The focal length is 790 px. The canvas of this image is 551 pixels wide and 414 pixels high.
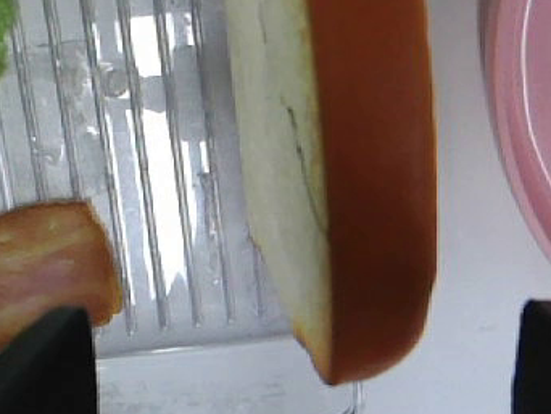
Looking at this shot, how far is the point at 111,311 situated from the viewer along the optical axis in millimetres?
265

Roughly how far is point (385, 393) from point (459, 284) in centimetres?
4.7

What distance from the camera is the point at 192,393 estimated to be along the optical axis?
11.00 inches

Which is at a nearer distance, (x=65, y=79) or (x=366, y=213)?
(x=366, y=213)

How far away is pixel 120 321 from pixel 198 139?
6.7cm

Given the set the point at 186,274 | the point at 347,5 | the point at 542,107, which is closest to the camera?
the point at 347,5

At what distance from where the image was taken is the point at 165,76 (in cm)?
24.9

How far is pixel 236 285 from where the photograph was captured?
26.9 cm

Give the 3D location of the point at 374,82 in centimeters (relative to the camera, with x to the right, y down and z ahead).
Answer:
(1.5, -1.8, 11.6)

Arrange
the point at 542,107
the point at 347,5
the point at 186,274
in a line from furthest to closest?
the point at 186,274, the point at 542,107, the point at 347,5

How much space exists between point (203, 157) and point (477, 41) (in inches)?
3.76

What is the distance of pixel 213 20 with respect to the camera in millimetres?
245

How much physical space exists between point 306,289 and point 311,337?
0.035 feet

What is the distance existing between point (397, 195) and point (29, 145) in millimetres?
165

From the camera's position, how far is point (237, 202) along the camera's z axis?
261 mm

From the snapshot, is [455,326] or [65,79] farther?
[455,326]

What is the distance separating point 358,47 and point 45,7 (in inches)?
6.20

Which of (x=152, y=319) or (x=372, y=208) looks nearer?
(x=372, y=208)

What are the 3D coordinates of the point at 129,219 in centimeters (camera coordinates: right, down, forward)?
(-4.7, 0.4, 26.2)

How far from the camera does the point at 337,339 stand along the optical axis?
133 mm

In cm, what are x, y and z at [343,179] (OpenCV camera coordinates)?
(1.0, -0.4, 12.0)

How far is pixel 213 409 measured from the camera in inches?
11.08

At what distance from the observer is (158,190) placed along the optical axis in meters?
0.260
